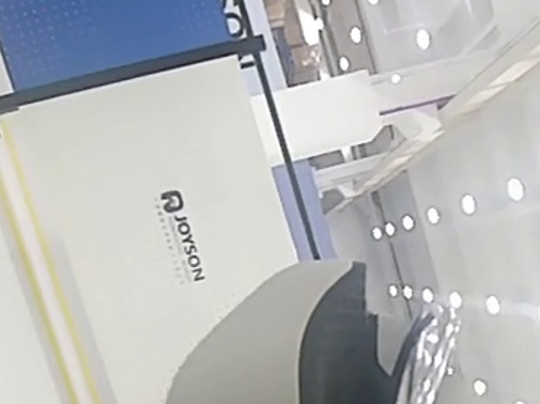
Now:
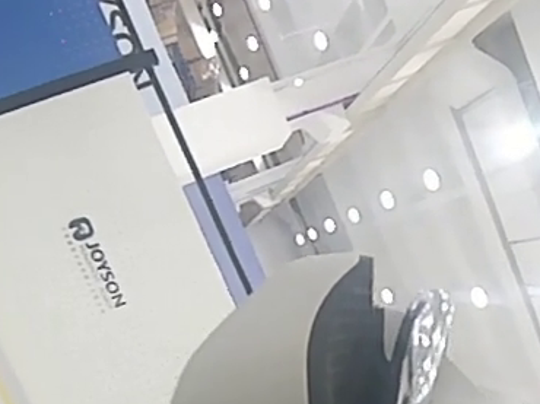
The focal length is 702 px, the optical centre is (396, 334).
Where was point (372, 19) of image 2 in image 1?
[478, 23]
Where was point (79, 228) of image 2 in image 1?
[170, 200]
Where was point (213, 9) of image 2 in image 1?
out of view
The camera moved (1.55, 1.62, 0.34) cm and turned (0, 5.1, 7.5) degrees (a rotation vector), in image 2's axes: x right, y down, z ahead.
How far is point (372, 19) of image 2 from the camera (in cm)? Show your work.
Same point in image 1: (478, 23)
Lens distortion: small
With the camera's turn undone = (478, 23) rotated by (0, -5.1, -7.5) degrees = (374, 20)
Disparity in x = 374 - 372 = 2 px, too small to triangulate
Depth ≈ 643.0 cm
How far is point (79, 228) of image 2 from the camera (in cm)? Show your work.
Same point in image 1: (170, 200)
Lens distortion: small
With the camera's turn undone = (170, 200) rotated by (0, -5.1, -7.5) degrees = (83, 231)
Disparity in x = 83 - 79 = 4 px, too small to triangulate
Depth ≈ 284.6 cm
